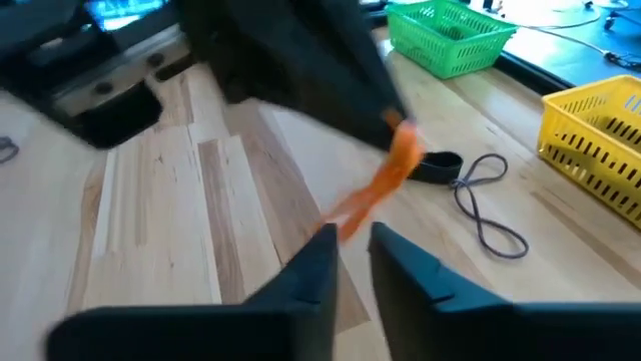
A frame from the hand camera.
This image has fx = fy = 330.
Question: Please determine whether the yellow basket @ (591, 128) exceeds 0.54 metres in straight-line distance from the gripper's fingertips. Reply YES or NO.
Answer: NO

Question: Hey, in this wrist-cam shot, is the yellow basket @ (591, 128) down or up from the green basket @ (442, 45)?
Answer: Down

Question: Horizontal position check: is the green basket @ (442, 45) right or left of the yellow basket @ (591, 128) in the image?
Answer: Left

Question: How does the yellow basket @ (591, 128) compare with the green basket @ (442, 45) in distance from the camera? Answer closer or farther.
Answer: Closer

